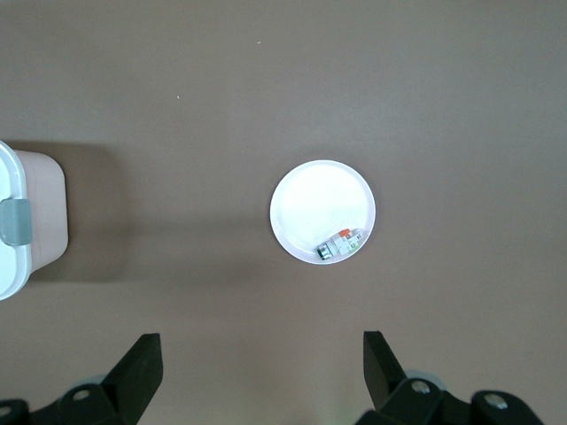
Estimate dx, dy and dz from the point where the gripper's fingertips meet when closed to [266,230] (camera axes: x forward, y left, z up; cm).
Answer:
(45.9, 2.4, 2.9)

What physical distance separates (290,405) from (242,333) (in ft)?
0.579

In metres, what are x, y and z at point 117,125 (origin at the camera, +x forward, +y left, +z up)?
(0.599, 0.296, 0.156)

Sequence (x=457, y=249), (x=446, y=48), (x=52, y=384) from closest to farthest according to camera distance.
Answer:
(x=446, y=48) → (x=457, y=249) → (x=52, y=384)

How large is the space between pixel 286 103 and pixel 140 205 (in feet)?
1.048

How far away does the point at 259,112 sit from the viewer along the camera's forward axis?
59.4cm

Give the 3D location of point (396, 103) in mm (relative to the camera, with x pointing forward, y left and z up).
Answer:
(589, -191, 191)

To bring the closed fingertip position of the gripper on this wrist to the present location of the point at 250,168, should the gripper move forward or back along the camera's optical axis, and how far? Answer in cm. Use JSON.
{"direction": "forward", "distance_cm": 44.4}

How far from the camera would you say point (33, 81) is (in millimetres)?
590

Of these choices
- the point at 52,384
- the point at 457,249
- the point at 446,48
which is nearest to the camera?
the point at 446,48

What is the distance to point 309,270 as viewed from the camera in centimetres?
63.2

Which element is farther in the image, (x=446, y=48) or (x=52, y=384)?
(x=52, y=384)

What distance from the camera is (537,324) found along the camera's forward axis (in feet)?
2.106

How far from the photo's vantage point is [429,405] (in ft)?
0.314

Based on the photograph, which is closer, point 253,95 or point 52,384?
point 253,95

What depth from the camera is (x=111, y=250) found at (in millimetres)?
631

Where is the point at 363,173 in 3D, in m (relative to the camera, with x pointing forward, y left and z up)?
(0.607, -0.138, 0.071)

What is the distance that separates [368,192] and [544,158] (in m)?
0.317

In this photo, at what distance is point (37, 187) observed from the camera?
0.520 m

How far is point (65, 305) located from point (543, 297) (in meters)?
0.902

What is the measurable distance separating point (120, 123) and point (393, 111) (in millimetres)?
477

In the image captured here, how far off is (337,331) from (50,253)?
0.522 meters

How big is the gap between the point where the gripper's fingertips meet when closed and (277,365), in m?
0.547

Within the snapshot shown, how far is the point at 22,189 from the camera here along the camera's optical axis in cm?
47.4

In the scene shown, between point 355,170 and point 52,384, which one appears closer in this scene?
point 355,170

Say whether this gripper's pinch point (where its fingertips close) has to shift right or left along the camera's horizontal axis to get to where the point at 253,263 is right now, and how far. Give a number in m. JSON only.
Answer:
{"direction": "left", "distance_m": 0.047}

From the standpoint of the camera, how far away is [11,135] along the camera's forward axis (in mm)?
603
